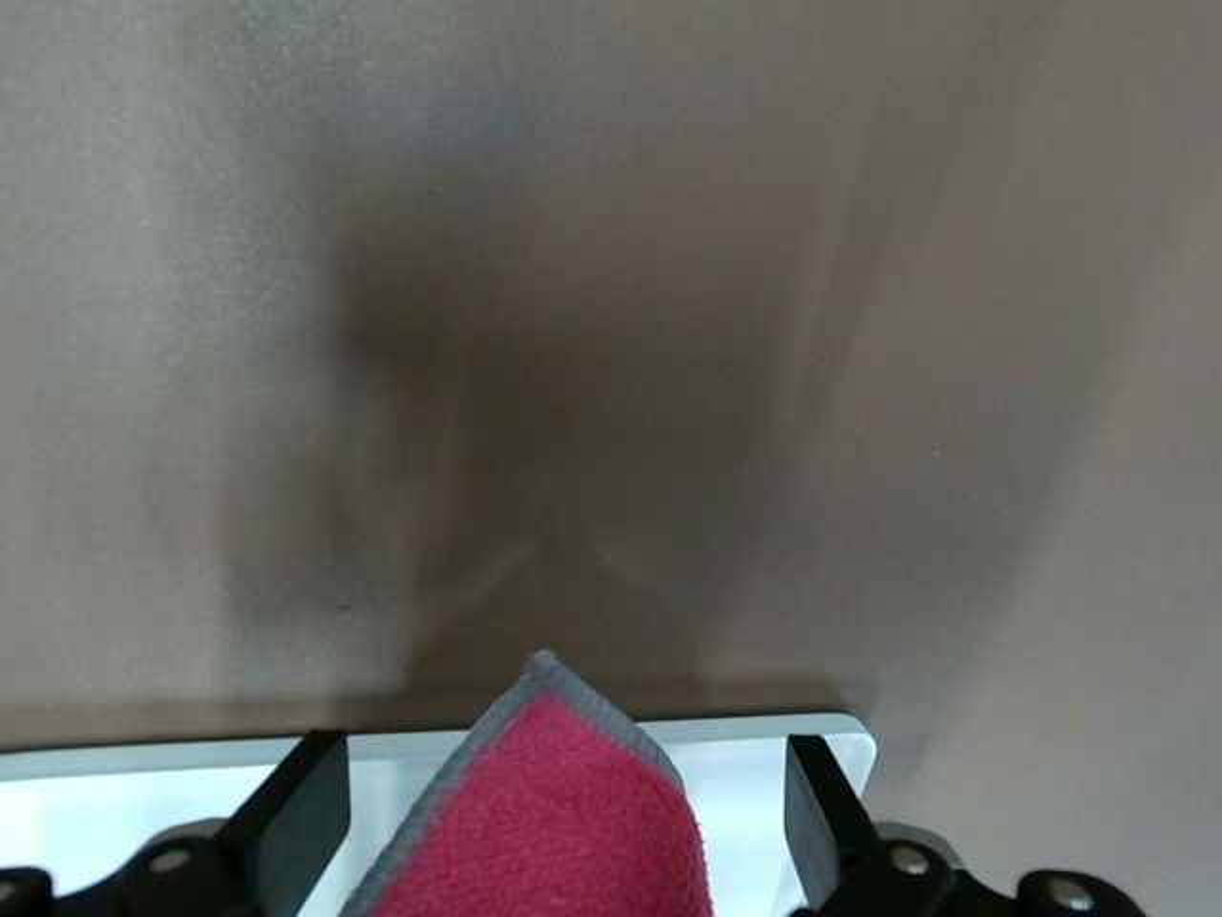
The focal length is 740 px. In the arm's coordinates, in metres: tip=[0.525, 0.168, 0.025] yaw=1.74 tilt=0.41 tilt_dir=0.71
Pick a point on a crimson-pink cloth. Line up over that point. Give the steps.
Crimson-pink cloth: at (558, 822)
Where the gripper would land: (570, 746)
Offset right in the image ≈ -0.007 m
Offset up in the image ≈ 0.008 m (measured parallel to the ground, though from here the point appears below the landing spot)
Image right, in the arm's axes = (cos(yaw), sin(yaw)) = (cos(1.74), sin(1.74)) = (-0.168, 0.986)
Image up, in the arm's axes = (-sin(yaw), cos(yaw)) = (-0.986, -0.168)
Move = offset right × image right + offset up × image up = -0.007 × (-0.168, 0.986) + 0.008 × (-0.986, -0.168) = (-0.007, -0.008) m
Target = tip + move = (0.525, 0.168) + (-0.007, -0.008) = (0.518, 0.160) m
Distance to move = √((-0.007)² + (-0.008)²) = 0.011 m
Lined up to begin with (within 0.02 m)? 0.011 < 0.02, so yes
